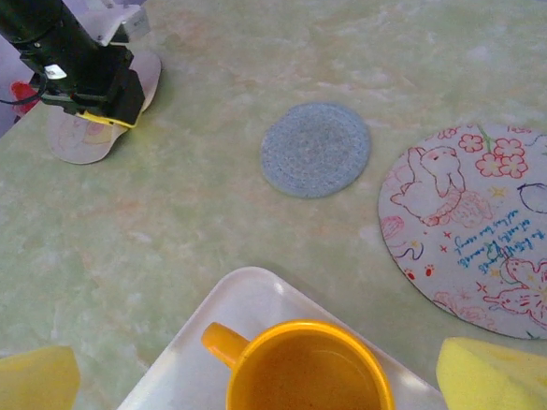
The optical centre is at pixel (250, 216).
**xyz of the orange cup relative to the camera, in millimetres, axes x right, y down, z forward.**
[42, 123, 257]

